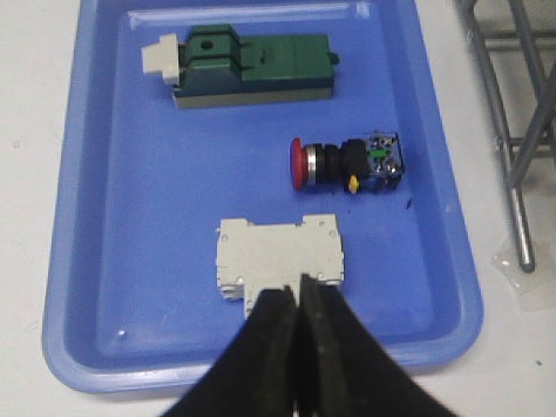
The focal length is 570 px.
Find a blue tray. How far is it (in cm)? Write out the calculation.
Location: (139, 317)
Endpoints: (59, 184), (447, 153)
Size in the image = √((447 − 59)² + (184 − 153)²) = 389 px
True size ≈ 26.5 cm
Distance from the camera = focal length × true size ÷ size in the image = 570 × 26.5 ÷ 389 = 38.8 cm
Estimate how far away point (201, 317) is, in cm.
37.4
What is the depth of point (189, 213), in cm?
40.7
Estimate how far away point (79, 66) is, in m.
0.429
